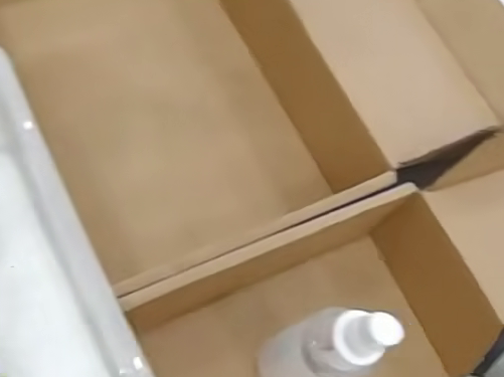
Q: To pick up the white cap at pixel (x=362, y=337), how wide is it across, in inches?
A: Around 1.2 inches, I'd say.
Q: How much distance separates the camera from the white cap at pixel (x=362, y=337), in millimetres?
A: The depth is 210 millimetres.
